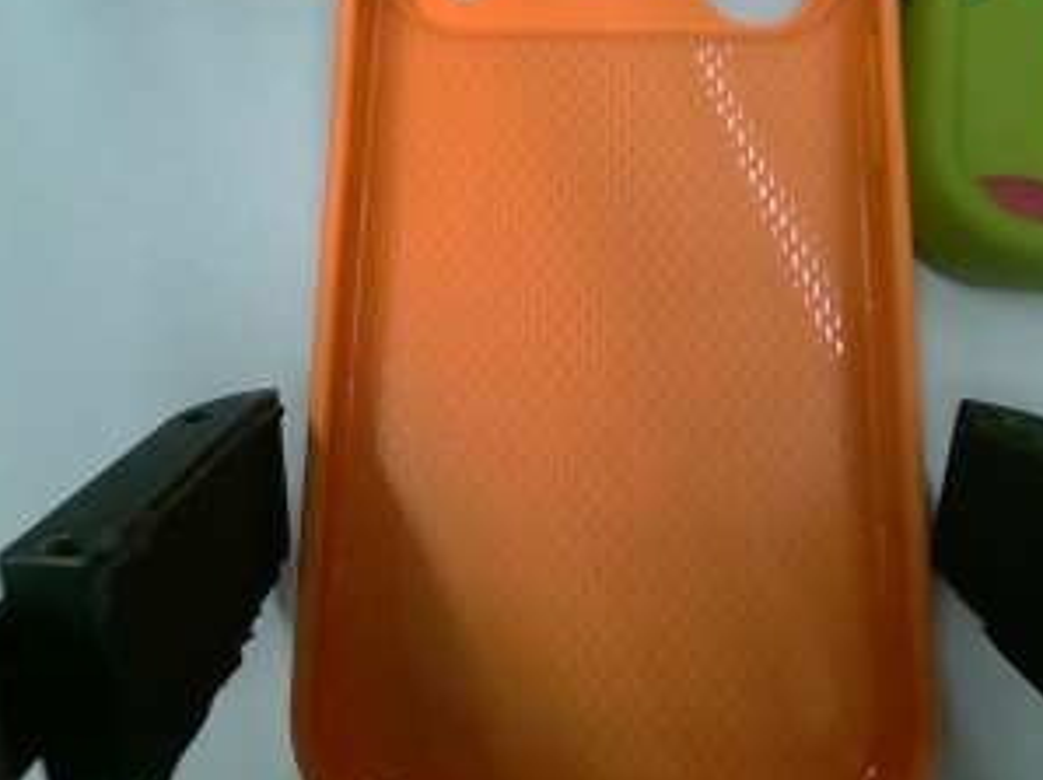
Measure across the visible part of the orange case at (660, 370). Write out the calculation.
Physical span ≈ 6.8 cm
Opposite edges: (316, 370), (911, 370)
Apparent span = 911 − 316 = 595 px
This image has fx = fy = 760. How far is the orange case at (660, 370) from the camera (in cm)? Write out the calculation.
Depth = focal length × physical span / apparent span = 760 × 6.8 / 595 = 8.7 cm
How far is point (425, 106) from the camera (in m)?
0.099
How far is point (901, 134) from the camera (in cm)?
10.1
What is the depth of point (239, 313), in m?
0.108
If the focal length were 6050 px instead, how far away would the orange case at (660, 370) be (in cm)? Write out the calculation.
Depth = focal length × physical span / apparent span = 6050 × 6.8 / 595 = 69.1 cm
